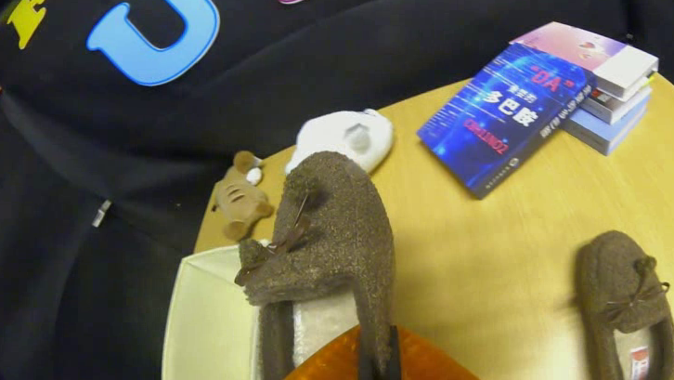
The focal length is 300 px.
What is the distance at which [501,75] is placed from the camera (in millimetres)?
393

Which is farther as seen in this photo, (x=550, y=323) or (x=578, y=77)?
(x=578, y=77)

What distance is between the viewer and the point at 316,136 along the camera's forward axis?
1.556 ft

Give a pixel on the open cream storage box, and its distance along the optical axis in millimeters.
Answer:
(203,345), 360 millimeters

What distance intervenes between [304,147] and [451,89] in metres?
0.345

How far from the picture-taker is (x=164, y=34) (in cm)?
51.5

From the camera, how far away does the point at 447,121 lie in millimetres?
439

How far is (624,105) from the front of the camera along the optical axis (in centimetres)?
24.6

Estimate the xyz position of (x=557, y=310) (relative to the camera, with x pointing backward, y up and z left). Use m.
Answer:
(-0.236, -0.147, -0.230)

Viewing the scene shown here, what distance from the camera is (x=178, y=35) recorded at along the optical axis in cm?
52.3

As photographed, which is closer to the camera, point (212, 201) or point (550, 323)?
point (550, 323)

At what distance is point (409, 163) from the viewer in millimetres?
492

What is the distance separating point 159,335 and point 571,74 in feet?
4.142

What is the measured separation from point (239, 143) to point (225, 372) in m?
0.622

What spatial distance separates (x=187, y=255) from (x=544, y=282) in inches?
43.38

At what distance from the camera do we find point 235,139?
77.3cm

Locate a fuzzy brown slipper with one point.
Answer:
(329, 252)

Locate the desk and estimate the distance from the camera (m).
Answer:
(505,270), 0.301 m

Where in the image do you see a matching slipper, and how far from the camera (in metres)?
(628, 317), 0.141 metres

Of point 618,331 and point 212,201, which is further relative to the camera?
point 212,201

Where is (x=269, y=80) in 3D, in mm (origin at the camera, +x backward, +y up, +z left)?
(-634, 280, 157)
